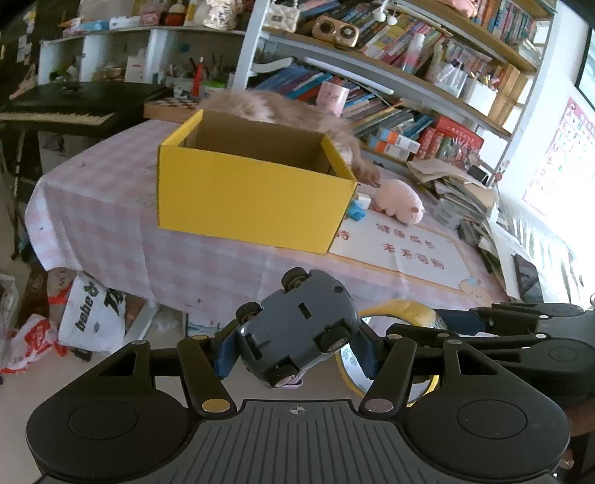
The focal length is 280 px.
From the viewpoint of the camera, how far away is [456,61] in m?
0.589

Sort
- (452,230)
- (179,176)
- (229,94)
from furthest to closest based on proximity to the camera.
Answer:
(452,230)
(229,94)
(179,176)

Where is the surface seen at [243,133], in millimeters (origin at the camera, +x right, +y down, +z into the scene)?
(-101, -222, 459)

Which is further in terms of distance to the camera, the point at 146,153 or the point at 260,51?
the point at 260,51

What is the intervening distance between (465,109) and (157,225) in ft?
3.049

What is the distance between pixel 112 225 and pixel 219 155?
238 millimetres

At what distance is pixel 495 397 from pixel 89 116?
96.7 centimetres

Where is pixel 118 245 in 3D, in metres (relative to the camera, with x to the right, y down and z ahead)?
(-0.303, -0.020, 0.395)

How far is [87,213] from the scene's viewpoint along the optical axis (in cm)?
36.4

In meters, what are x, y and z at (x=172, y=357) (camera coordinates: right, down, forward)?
(-0.045, 0.035, 0.087)

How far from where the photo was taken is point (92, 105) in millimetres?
616

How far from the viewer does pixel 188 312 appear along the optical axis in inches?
18.76

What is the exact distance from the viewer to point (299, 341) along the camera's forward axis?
0.115 metres

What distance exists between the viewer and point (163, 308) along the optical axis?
1.042 metres

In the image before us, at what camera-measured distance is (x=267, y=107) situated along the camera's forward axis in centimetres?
60.0

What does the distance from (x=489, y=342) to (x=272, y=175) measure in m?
0.267

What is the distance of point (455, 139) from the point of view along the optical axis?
797mm

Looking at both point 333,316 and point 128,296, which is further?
point 128,296

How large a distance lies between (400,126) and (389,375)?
3.176 feet

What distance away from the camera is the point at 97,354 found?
79.4 centimetres

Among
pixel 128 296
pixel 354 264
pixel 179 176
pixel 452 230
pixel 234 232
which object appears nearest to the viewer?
pixel 179 176

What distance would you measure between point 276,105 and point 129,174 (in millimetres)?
405
